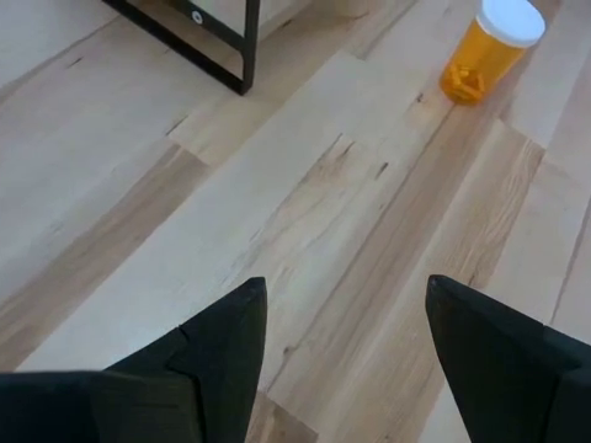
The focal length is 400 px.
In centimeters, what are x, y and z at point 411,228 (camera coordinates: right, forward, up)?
(7.3, 24.8, -0.4)

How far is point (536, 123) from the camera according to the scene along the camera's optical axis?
12.20 inches

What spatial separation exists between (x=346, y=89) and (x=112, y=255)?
0.192 meters

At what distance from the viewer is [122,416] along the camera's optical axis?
0.041 metres

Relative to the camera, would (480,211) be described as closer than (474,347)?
No

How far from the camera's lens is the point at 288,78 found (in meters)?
0.285

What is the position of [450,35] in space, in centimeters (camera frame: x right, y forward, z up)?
(13.4, 34.0, 16.1)

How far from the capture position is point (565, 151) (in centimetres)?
30.2

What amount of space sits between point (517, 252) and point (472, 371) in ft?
0.669

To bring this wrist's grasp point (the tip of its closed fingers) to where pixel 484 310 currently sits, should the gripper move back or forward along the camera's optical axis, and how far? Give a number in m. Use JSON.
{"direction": "back", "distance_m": 0.029}

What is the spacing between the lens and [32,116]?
238mm

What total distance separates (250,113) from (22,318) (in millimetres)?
171

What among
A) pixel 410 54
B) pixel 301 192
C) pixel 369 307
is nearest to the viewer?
pixel 369 307

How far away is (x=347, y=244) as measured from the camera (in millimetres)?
236

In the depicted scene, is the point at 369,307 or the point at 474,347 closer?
the point at 474,347

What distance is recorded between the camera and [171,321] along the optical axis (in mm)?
201

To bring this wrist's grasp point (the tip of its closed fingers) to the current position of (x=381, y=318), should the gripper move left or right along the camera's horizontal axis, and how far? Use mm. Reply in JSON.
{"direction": "right", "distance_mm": 33}

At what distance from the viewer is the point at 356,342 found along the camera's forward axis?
21.1 cm

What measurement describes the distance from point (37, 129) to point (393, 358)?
9.41 inches

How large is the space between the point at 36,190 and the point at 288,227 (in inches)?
5.45

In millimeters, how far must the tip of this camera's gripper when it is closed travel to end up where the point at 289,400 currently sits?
109

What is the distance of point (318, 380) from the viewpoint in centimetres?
20.0

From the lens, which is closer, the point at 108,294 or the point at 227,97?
the point at 108,294

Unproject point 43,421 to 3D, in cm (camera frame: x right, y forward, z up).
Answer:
(-2.4, 3.8, -1.9)

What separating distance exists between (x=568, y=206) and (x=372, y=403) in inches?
8.04

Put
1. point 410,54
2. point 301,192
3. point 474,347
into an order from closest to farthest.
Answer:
point 474,347 < point 301,192 < point 410,54

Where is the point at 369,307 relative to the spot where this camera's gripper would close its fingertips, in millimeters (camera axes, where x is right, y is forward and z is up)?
(27, 112, -27)
